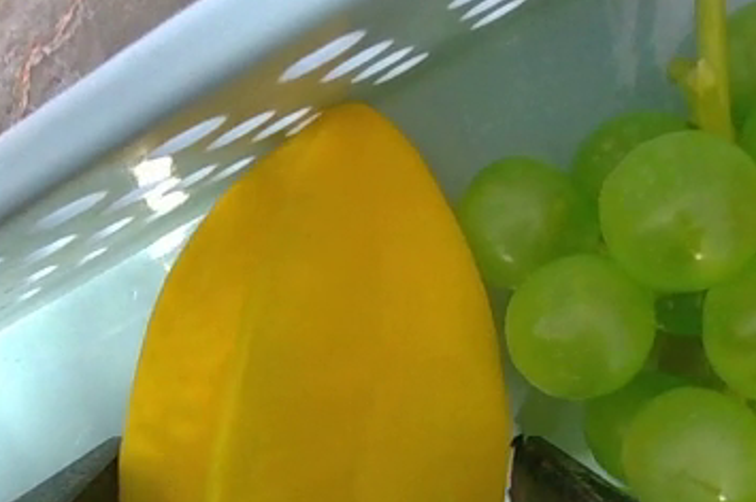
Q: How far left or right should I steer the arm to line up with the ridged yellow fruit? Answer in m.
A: Just about 0.001 metres left.
